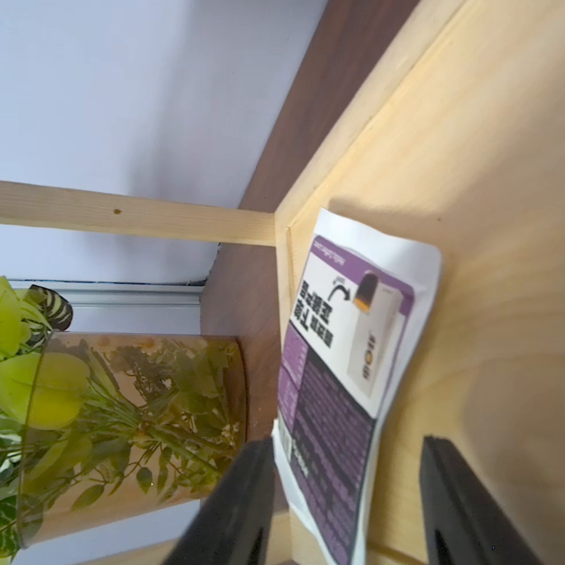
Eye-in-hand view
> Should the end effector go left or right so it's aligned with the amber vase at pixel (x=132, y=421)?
I'm going with left.
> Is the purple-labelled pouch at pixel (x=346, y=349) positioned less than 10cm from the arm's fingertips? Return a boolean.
true
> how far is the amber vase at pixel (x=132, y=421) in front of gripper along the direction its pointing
Approximately 15.6cm.
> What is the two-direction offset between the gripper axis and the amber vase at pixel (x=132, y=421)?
The gripper should go 16.0cm left and 17.2cm down.
